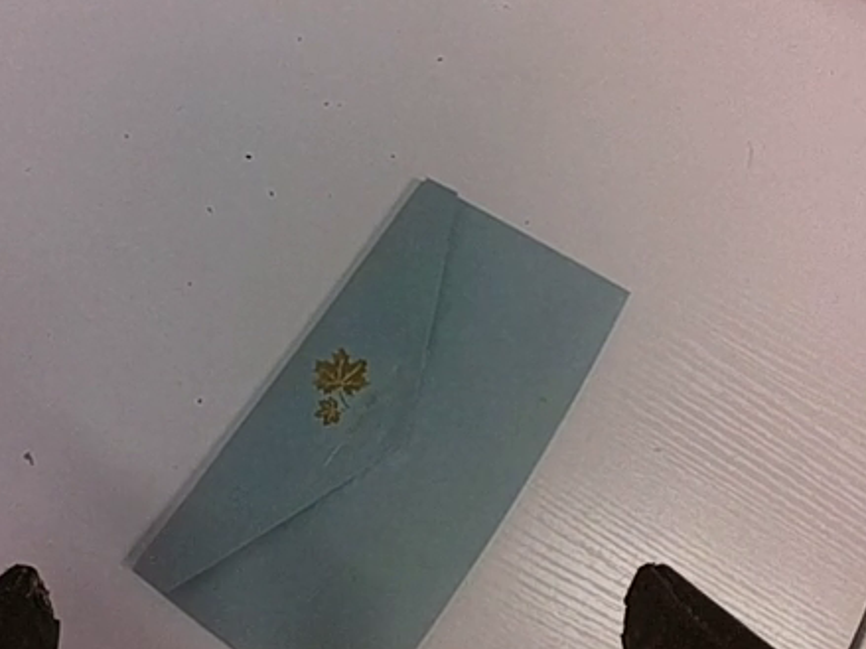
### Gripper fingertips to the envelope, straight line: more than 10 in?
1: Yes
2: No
2

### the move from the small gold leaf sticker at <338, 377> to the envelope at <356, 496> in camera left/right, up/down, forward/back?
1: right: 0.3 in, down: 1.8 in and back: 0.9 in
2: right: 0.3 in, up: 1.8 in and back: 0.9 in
1

